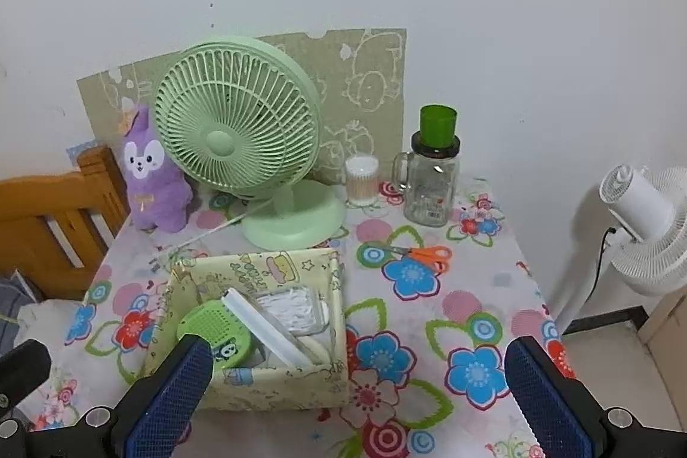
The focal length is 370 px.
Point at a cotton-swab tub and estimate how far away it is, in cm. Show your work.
Position in the image: (362, 180)
Edges: (361, 154), (361, 206)
Apparent size = 206 - 154 = 52 px
True size: about 8.7 cm
Distance from the camera = focal length * true size / apparent size = 370 * 8.7 / 52 = 61.9 cm
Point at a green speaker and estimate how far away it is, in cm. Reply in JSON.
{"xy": [215, 326], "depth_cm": 36.9}
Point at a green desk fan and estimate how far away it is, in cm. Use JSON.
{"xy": [242, 144], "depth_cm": 38.5}
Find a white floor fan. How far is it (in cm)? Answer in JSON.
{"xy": [659, 227], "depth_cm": 54.6}
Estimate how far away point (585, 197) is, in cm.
74.9
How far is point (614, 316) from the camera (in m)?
1.18
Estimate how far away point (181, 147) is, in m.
0.40
